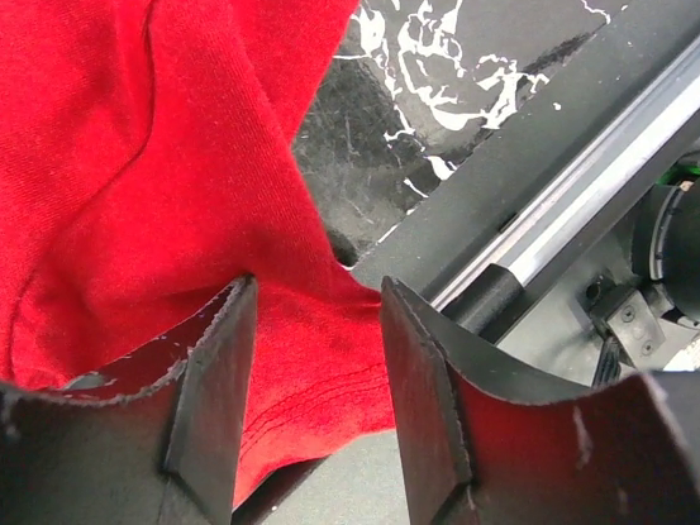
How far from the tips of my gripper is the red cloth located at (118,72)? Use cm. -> 8.2cm
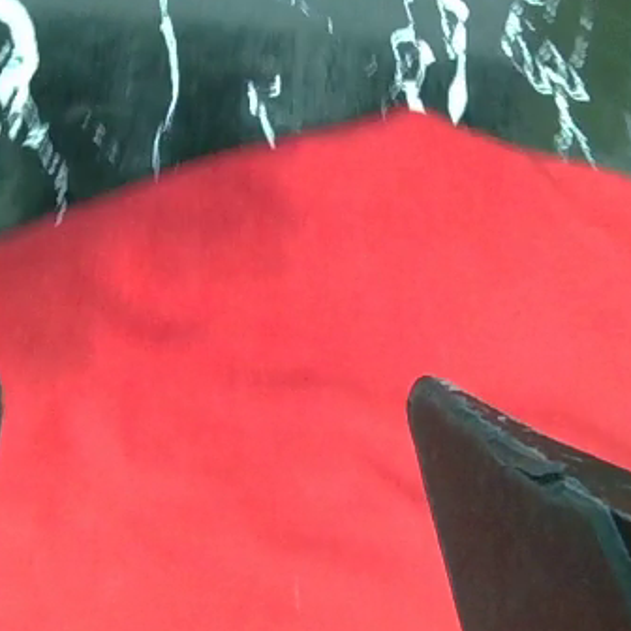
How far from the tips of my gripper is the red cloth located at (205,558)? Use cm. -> 12.0cm
